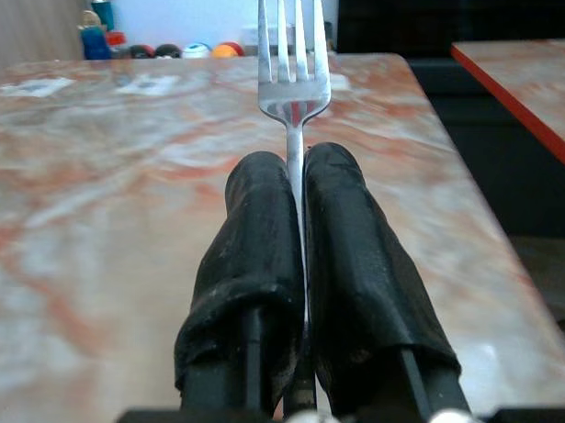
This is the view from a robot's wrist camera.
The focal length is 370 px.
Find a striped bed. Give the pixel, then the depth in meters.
Not in this picture.
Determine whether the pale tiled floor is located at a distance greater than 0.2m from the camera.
Not found.
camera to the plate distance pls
Not in view.
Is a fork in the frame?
Yes.
